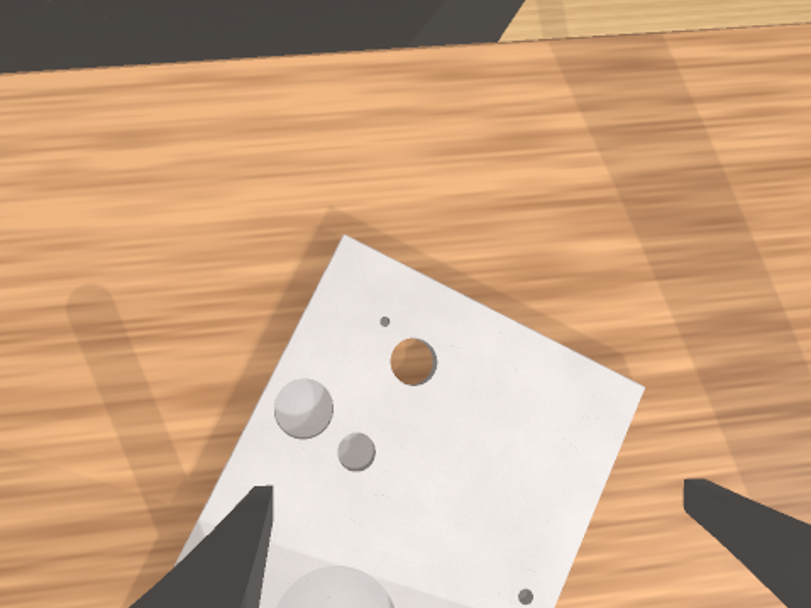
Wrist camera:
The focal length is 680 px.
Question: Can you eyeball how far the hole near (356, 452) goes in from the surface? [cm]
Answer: 0.8

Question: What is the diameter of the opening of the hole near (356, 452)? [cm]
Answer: 1.6

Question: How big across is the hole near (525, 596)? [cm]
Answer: 0.6

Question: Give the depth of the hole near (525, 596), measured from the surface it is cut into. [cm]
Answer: 0.7

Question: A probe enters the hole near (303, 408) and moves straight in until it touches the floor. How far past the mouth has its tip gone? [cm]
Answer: 0.6

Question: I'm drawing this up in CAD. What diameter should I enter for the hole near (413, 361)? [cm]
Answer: 2.0

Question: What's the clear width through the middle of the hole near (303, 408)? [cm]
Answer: 2.5

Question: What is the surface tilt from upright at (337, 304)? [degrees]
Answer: 90

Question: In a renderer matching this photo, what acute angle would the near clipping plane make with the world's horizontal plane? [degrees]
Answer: 9

